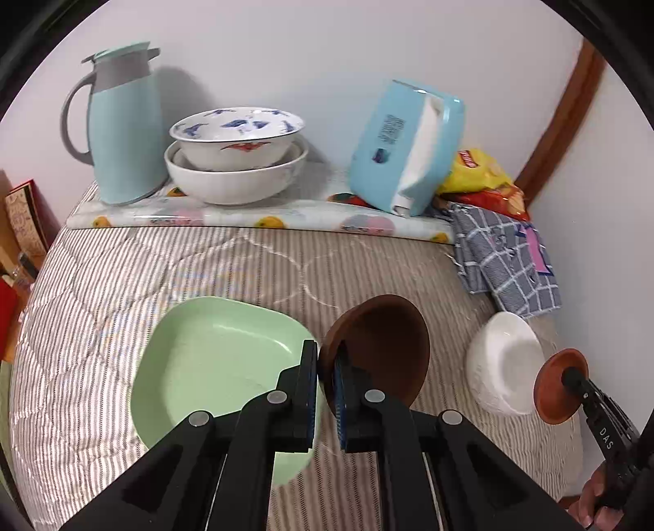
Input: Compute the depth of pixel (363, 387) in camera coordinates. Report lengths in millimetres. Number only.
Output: 82
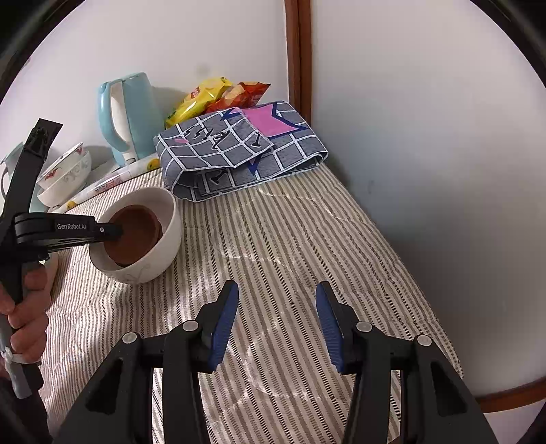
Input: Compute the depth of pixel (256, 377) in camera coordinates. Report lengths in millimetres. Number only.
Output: 151
